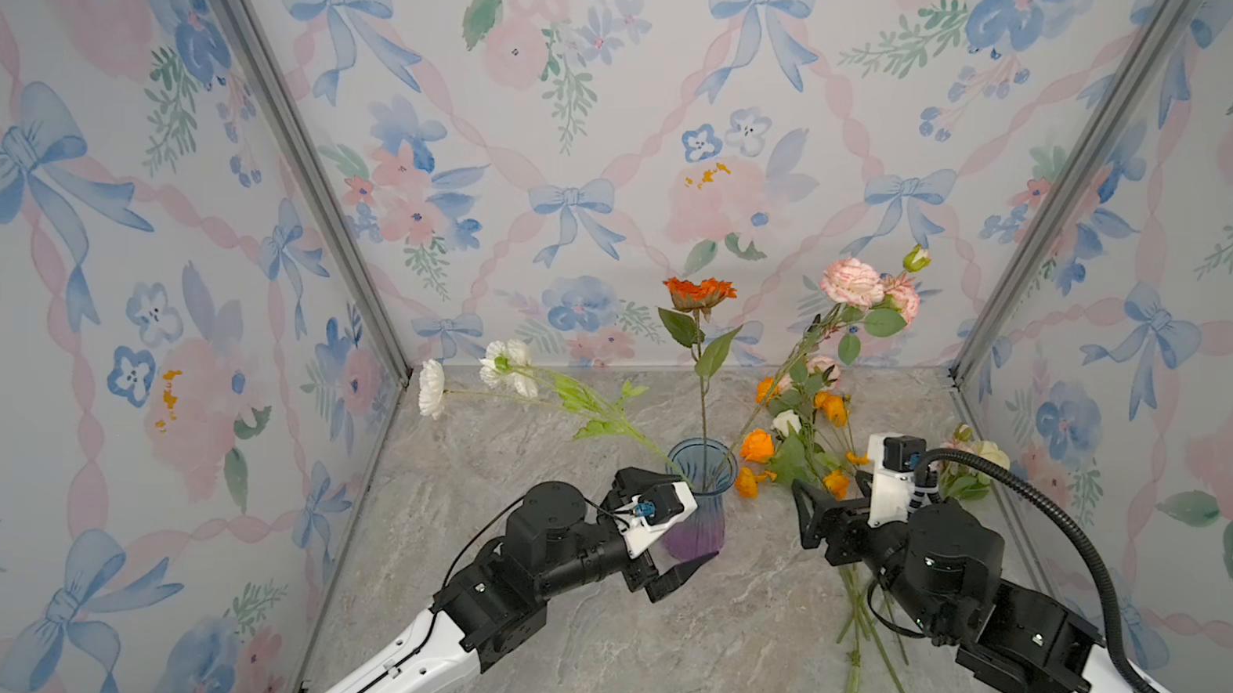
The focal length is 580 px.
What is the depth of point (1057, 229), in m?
0.978
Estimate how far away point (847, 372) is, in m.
1.257
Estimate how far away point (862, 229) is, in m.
1.022
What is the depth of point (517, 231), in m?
1.021
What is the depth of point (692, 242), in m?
1.041
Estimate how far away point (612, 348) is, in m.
1.228
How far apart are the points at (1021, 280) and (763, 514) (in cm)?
62.9
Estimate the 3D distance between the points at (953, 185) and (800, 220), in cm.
24.6
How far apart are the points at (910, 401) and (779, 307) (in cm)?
34.0
